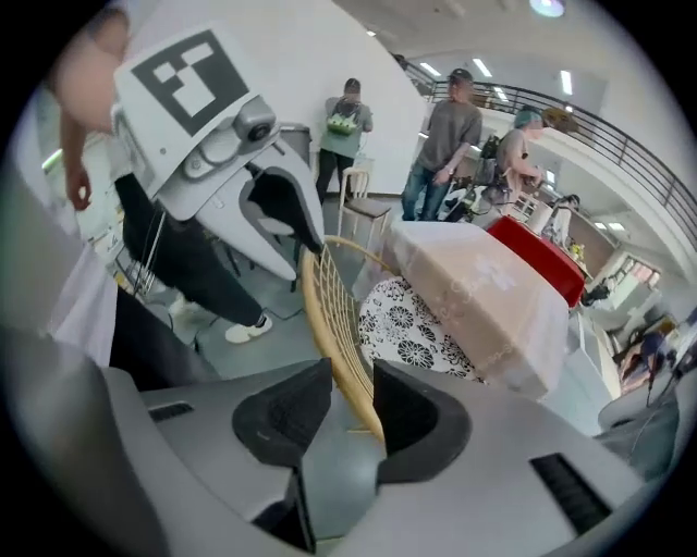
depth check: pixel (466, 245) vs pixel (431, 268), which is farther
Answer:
pixel (466, 245)
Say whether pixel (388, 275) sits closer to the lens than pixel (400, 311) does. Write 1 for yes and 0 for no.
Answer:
0
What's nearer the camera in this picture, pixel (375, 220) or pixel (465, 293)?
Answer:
pixel (465, 293)
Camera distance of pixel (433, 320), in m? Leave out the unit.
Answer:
0.491
